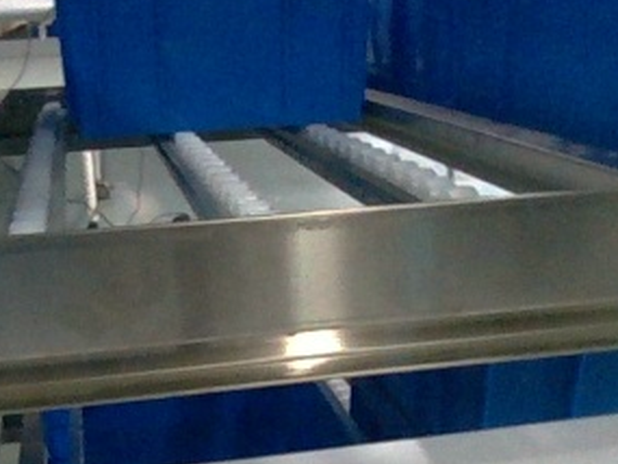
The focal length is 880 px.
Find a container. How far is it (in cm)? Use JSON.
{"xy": [209, 46], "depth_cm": 90.9}
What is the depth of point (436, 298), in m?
0.496
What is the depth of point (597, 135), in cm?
68.3
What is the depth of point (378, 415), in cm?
112.0
